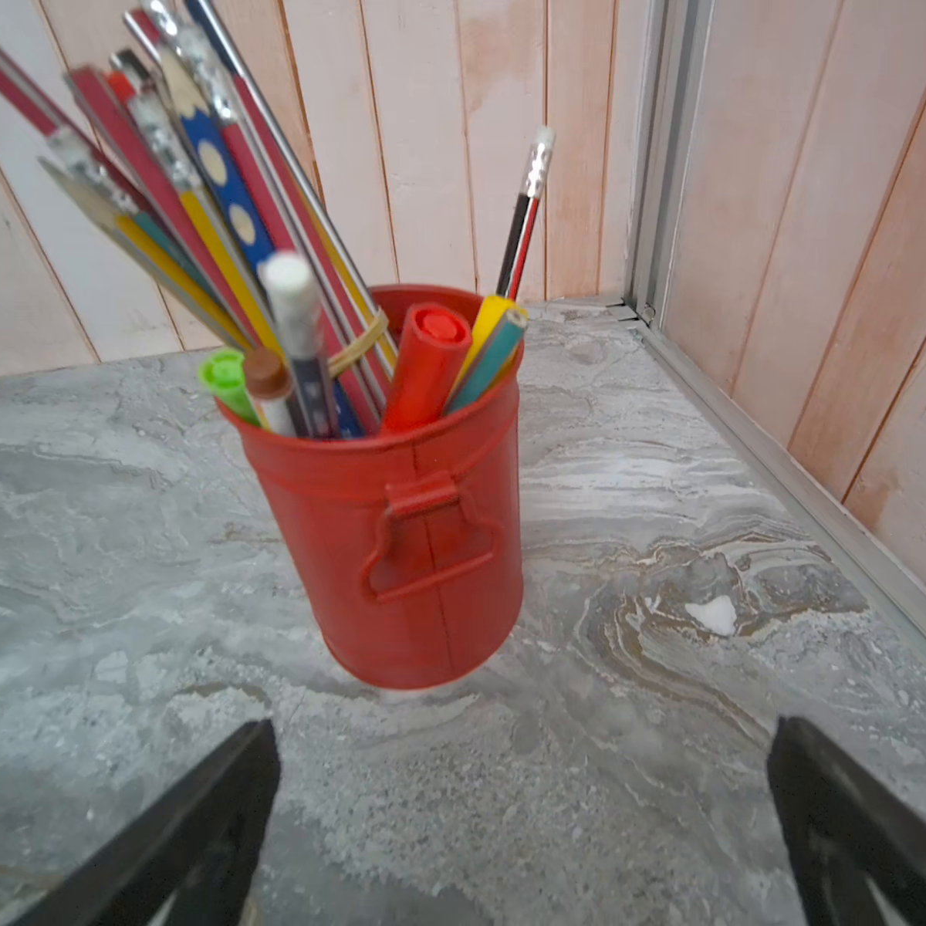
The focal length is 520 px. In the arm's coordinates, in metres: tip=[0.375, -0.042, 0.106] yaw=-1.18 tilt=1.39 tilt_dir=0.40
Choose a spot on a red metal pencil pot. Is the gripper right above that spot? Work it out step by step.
Red metal pencil pot: at (409, 545)
Where the gripper would land: (542, 918)
Offset right in the image ≈ -0.037 m
Offset up in the image ≈ 0.061 m
Image right, in the arm's axes = (cos(yaw), sin(yaw)) = (cos(-1.18), sin(-1.18)) = (0.381, -0.925)
Image up, in the arm's axes = (-sin(yaw), cos(yaw)) = (0.925, 0.381)
Move = offset right · image right + offset up · image up = -0.037 · (0.381, -0.925) + 0.061 · (0.925, 0.381) = (0.042, 0.057) m
New position = tip + move = (0.375, -0.042) + (0.042, 0.057) = (0.417, 0.015) m
Distance to move = √(0.042² + 0.057²) = 0.071 m
Lined up (within 0.02 m)? 0.071 ≥ 0.02, so no
